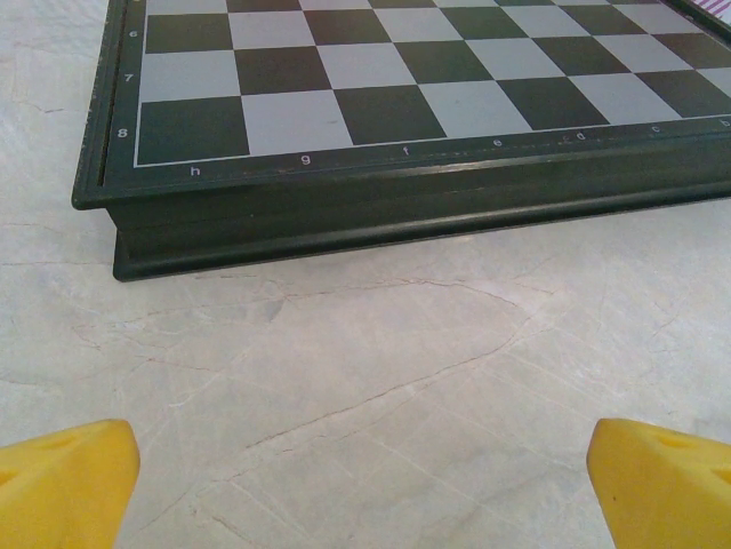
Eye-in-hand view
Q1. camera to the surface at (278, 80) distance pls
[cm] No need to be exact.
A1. 20

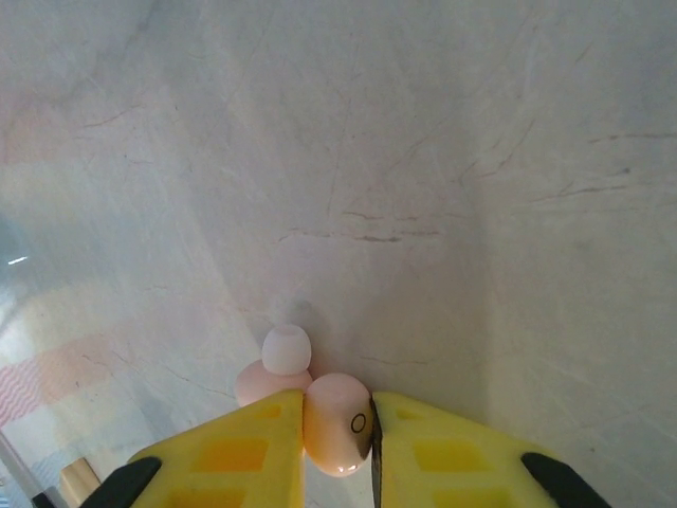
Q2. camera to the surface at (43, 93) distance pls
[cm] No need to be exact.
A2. 16

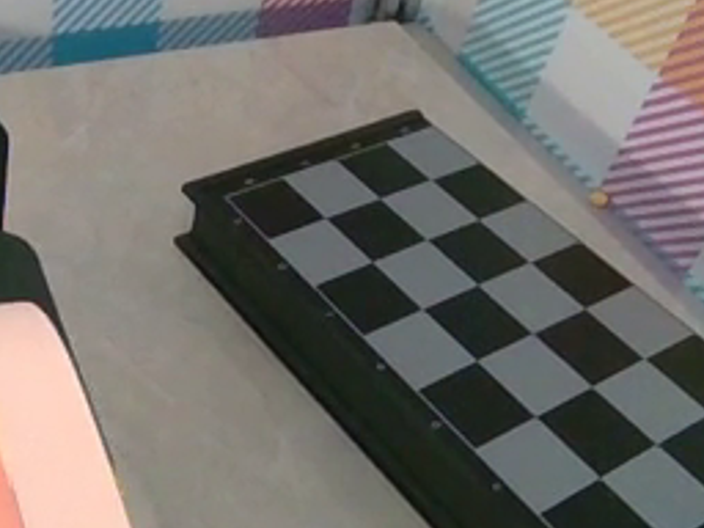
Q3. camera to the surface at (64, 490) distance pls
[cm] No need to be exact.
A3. 8

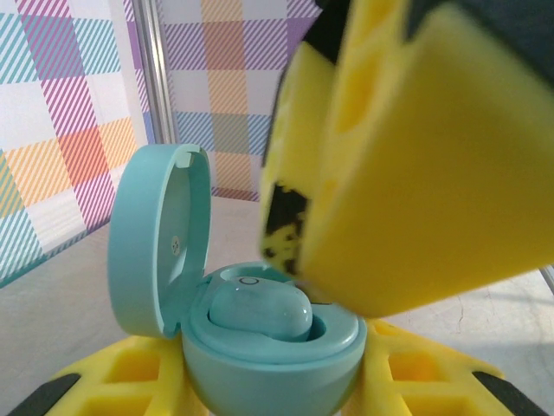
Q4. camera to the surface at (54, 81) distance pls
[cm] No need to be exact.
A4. 54

